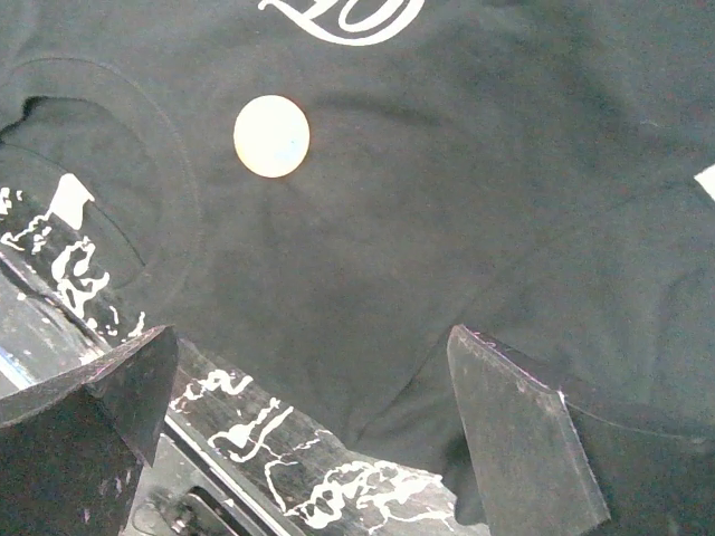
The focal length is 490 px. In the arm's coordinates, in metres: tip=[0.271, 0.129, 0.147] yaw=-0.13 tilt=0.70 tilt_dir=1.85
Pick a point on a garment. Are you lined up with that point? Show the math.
Garment: at (491, 206)
Where the gripper would land if it went straight down: (386, 255)
Gap right in the image ≈ 0.053 m
Gap up in the image ≈ 0.029 m
Image right, in the arm's axes = (cos(yaw), sin(yaw)) = (cos(-0.13), sin(-0.13)) = (0.992, -0.130)
Image up, in the arm's axes = (-sin(yaw), cos(yaw)) = (0.130, 0.992)
Move = gap right × image right + gap up × image up = 0.053 × (0.992, -0.130) + 0.029 × (0.130, 0.992) = (0.056, 0.022) m
Target = tip + move = (0.271, 0.129) + (0.056, 0.022) = (0.327, 0.151) m
Distance to move = √(0.056² + 0.022²) = 0.060 m
Lined up (within 0.02 m)? 0.060 ≥ 0.02, so no
